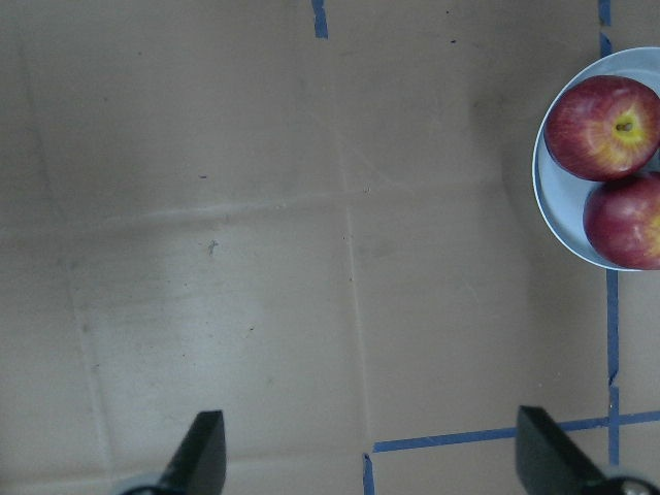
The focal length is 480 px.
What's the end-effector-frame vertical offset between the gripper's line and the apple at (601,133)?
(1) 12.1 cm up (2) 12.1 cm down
(1)
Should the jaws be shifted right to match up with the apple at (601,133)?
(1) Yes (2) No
(1)
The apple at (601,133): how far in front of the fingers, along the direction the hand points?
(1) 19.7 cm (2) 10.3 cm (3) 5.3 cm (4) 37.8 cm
(1)
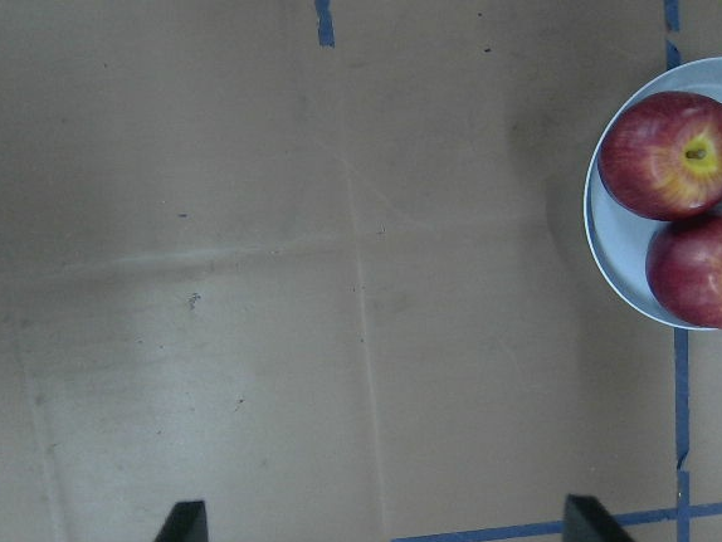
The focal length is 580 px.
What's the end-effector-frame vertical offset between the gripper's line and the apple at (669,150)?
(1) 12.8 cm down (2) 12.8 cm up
(2)
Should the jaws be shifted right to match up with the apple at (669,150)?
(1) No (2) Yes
(2)
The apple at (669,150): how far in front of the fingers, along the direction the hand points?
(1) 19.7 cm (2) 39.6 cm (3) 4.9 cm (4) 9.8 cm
(1)
